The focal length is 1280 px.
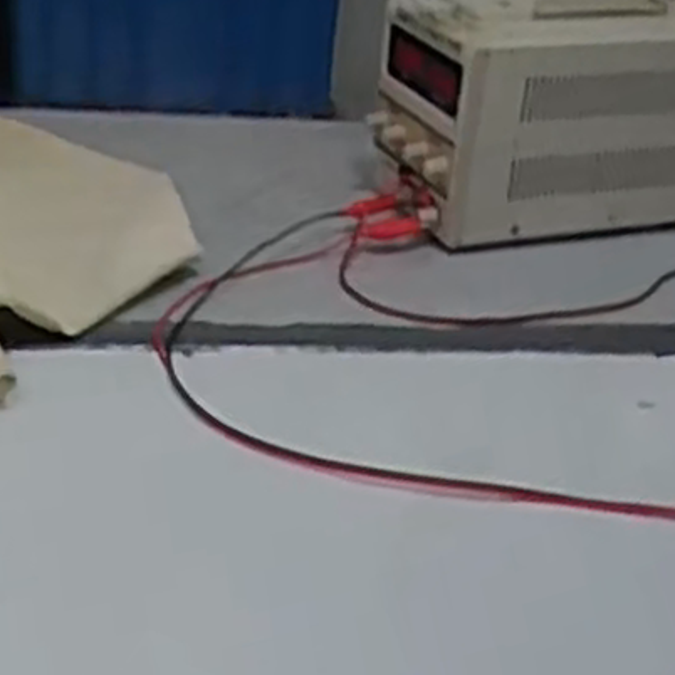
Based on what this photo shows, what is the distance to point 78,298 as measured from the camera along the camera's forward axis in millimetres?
775

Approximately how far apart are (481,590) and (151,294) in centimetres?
34.8

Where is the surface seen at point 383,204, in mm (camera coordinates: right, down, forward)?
(33, -95, 920)

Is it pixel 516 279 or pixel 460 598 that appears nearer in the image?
pixel 460 598

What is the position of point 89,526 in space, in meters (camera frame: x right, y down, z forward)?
(-0.114, 0.087, 0.588)

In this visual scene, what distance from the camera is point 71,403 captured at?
68.5 centimetres

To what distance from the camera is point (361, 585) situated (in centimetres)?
54.7

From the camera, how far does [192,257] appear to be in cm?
84.1

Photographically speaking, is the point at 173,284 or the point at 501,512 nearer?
the point at 501,512

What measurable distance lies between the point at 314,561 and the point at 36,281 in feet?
0.992

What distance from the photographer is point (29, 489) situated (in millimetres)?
616

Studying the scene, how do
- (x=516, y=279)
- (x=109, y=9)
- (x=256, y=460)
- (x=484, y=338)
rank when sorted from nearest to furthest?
(x=256, y=460), (x=484, y=338), (x=516, y=279), (x=109, y=9)

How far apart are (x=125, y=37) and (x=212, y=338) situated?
4.432 ft

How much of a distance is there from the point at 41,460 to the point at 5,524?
54 mm

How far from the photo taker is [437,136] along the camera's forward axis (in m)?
0.908

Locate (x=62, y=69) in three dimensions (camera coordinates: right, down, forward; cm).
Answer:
(-42.2, -41.0, 200.7)

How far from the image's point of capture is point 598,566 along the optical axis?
53.5 cm

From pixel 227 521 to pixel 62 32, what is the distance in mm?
1550

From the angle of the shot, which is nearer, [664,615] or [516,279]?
[664,615]

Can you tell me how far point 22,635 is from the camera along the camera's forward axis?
52.6 centimetres

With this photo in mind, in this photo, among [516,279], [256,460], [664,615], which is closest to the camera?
[664,615]

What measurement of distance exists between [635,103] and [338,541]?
506 mm

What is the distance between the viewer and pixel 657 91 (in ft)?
3.100
